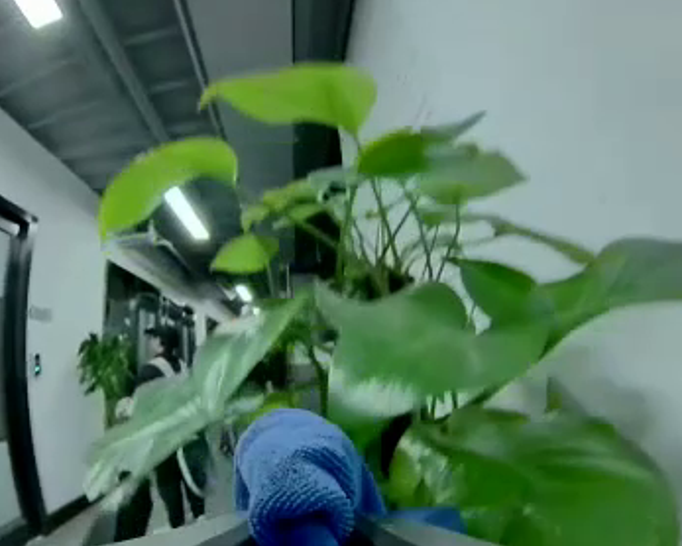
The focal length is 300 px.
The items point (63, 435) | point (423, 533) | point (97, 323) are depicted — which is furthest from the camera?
point (97, 323)

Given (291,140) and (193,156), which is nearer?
(193,156)

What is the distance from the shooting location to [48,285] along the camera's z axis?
2143 mm

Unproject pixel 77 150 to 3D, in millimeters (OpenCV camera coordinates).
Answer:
(-2557, -1428, 2414)

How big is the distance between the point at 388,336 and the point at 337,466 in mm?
68

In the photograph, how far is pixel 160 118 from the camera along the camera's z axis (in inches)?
94.78

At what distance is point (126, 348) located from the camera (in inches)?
98.29

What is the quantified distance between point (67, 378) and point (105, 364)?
18.03 inches

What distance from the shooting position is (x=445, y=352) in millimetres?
119

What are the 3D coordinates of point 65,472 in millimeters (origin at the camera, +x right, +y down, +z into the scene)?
(-2656, 1723, 1712)

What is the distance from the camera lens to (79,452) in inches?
78.15

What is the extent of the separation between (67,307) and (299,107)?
3490 mm

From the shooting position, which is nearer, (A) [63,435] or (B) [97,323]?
(A) [63,435]

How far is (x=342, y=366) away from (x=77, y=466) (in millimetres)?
3643

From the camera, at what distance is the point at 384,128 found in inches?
57.51

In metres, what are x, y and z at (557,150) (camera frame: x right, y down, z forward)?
(0.383, -0.239, 0.491)

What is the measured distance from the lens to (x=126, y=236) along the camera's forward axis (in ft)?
11.575

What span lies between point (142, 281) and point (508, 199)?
15.348 ft

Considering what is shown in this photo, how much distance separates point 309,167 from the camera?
330.4 centimetres

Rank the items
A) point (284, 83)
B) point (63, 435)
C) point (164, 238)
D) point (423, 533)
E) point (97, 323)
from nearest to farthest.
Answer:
point (423, 533) → point (284, 83) → point (63, 435) → point (97, 323) → point (164, 238)

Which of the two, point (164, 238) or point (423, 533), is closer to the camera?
point (423, 533)

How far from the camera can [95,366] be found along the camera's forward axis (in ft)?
7.534
